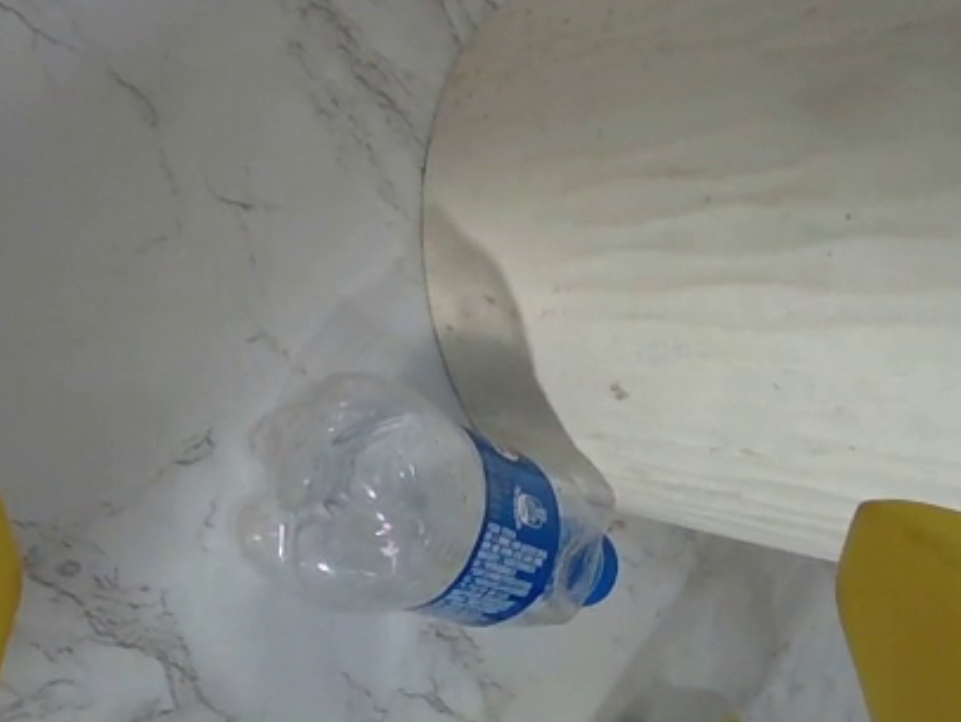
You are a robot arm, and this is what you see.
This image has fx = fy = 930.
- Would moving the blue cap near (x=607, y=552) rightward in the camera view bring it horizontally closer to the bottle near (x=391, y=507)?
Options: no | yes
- no
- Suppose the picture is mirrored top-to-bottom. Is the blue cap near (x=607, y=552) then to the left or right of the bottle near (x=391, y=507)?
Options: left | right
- right
